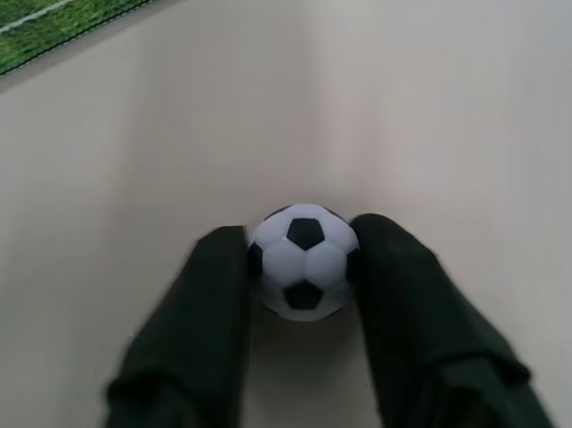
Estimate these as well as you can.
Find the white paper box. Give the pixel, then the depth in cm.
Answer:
Not found.
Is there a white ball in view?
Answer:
Yes.
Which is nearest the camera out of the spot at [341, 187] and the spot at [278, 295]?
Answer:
The spot at [278, 295].
